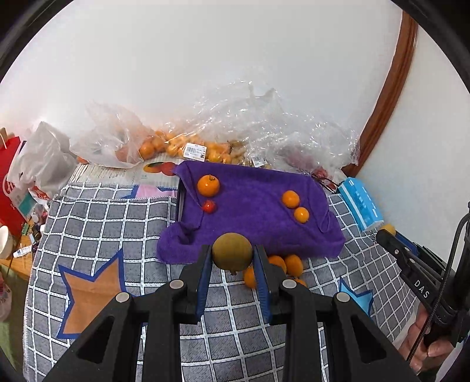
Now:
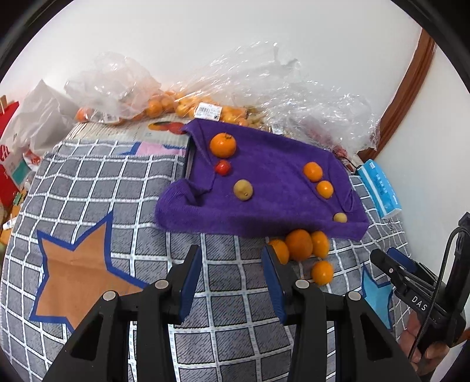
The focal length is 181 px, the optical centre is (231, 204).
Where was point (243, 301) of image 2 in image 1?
[228, 315]
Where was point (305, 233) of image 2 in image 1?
[279, 258]
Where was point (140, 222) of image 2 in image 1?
[145, 257]
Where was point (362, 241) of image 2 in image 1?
[339, 256]
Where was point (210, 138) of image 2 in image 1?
[197, 179]
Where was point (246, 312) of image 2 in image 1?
[232, 322]
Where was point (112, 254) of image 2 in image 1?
[126, 283]
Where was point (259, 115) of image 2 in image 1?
[241, 149]
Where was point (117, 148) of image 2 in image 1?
[118, 192]
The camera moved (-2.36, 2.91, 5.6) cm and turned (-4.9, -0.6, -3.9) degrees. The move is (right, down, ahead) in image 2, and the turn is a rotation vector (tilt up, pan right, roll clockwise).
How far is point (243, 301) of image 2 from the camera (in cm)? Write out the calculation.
Same point in image 1: (228, 315)
Lens distortion: too large to triangulate
Depth ≈ 17.6 cm
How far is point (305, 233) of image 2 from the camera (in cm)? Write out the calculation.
Same point in image 1: (279, 258)
Lens distortion: too large to triangulate
Depth ≈ 21.7 cm
